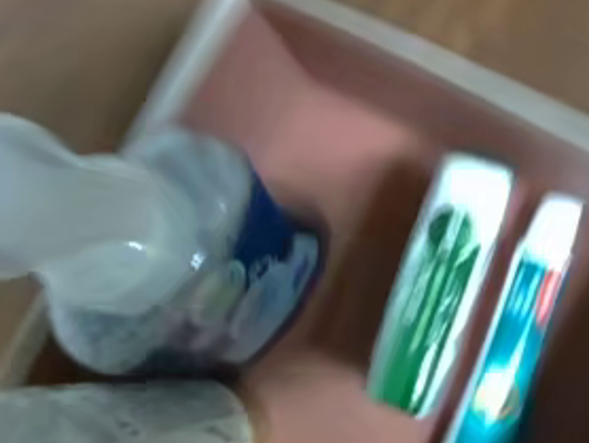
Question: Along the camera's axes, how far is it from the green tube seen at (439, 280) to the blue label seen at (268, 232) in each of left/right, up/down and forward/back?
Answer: 0.056 m left, 0.016 m up, 0.002 m back

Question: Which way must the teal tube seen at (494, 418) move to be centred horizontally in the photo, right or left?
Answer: Left

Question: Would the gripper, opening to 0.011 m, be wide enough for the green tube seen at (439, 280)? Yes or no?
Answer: No

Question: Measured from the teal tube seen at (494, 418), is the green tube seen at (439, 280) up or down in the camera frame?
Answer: Up

